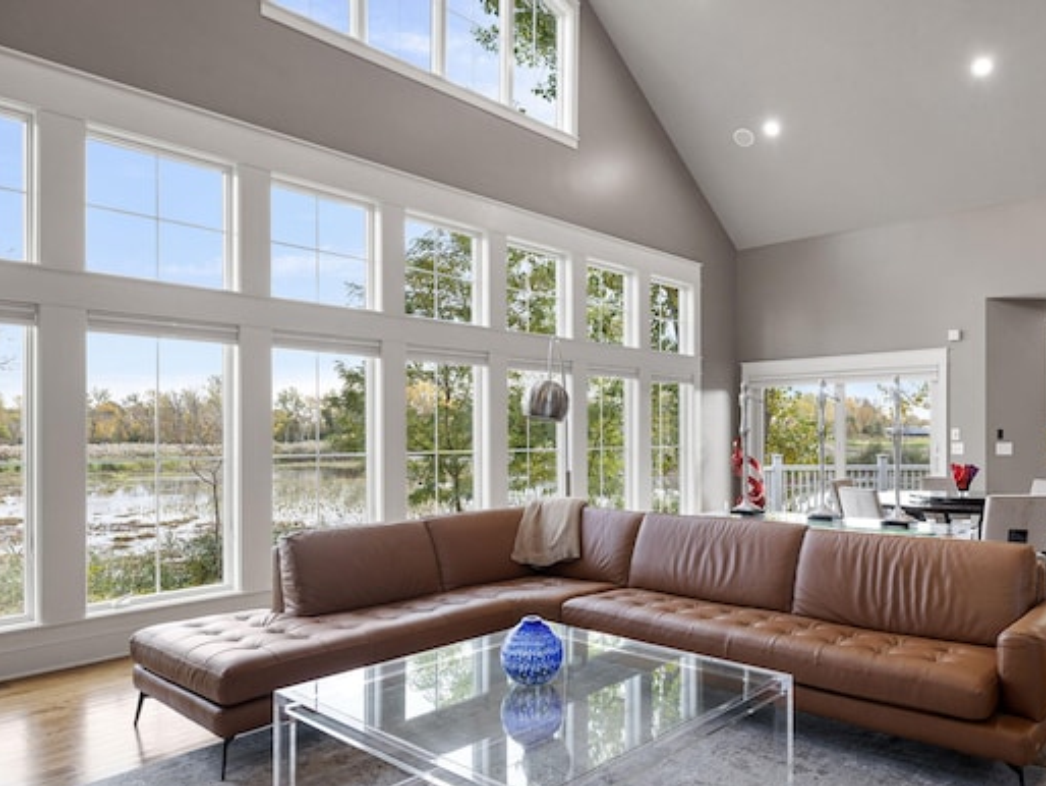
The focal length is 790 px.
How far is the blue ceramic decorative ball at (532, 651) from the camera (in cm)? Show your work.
Endpoints: (532, 615), (532, 686)
Physical span ≈ 23.7 cm
Span in pixels = 686 - 615 = 71 px
Depth = focal length × physical span / span in pixels = 790 × 23.7 / 71 = 263.7 cm
